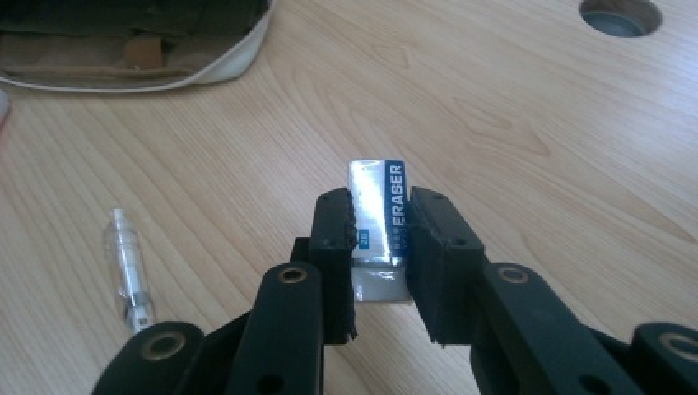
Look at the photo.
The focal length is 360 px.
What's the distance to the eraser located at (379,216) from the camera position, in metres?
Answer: about 0.089 m
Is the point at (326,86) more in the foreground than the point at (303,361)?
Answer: no
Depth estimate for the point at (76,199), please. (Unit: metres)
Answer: about 0.197 m
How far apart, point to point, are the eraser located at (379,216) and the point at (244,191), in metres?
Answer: about 0.121 m
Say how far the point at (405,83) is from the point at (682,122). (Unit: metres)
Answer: about 0.151 m
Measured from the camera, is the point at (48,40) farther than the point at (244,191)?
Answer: yes
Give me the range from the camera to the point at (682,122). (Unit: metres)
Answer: about 0.193 m
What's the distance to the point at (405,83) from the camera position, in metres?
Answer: about 0.219 m
